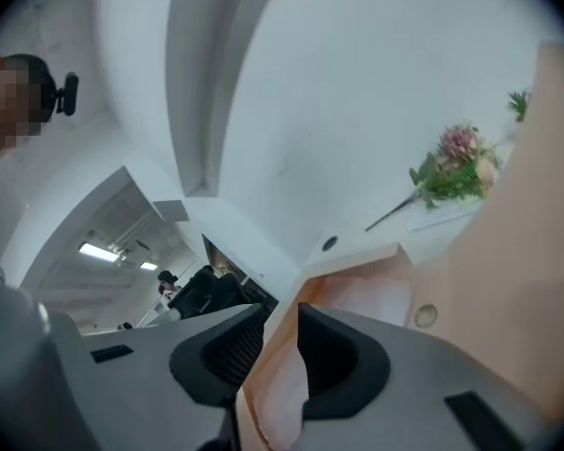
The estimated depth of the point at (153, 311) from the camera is 3.76 m.
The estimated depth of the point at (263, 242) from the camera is 1.01 m.
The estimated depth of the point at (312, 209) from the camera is 0.57 m.
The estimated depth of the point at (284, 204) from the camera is 0.65 m.
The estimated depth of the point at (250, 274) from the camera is 1.12 m.
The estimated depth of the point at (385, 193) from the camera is 0.36 m.
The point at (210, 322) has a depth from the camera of 0.07 m.
